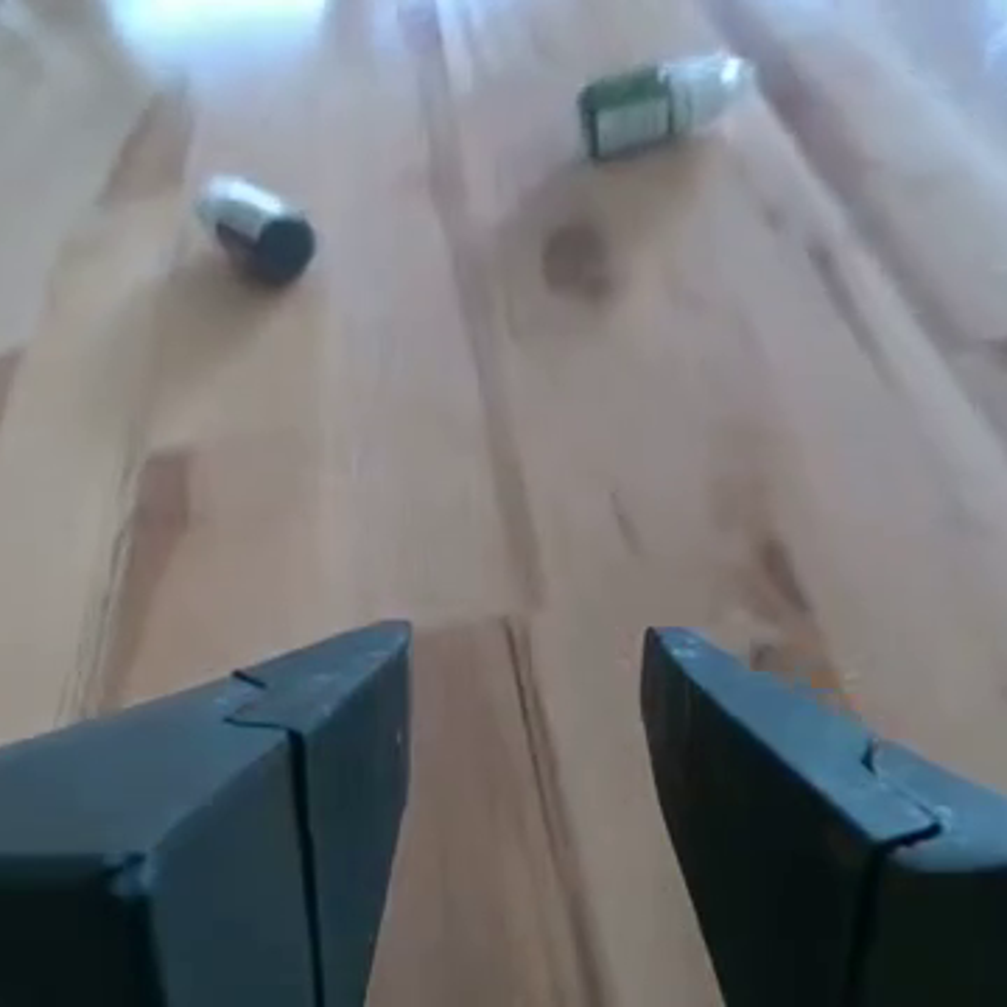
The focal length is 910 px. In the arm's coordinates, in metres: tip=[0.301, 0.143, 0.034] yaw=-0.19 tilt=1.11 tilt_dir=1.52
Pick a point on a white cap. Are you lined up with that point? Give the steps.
White cap: pixel (706, 79)
Where the gripper would land if lowered vertically: (601, 820)
Gap right in the image ≈ 0.053 m
Gap up in the image ≈ 0.200 m
Image right, in the arm's axes = (cos(yaw), sin(yaw)) = (cos(-0.19), sin(-0.19)) = (0.982, -0.189)
Image up, in the arm's axes = (-sin(yaw), cos(yaw)) = (0.189, 0.982)
Move = gap right × image right + gap up × image up = 0.053 × (0.982, -0.189) + 0.200 × (0.189, 0.982) = (0.090, 0.186) m
New position = tip + move = (0.301, 0.143) + (0.090, 0.186) = (0.391, 0.329) m
Distance to move = √(0.090² + 0.186²) = 0.207 m
Lined up (within 0.02 m)? 0.207 ≥ 0.02, so no
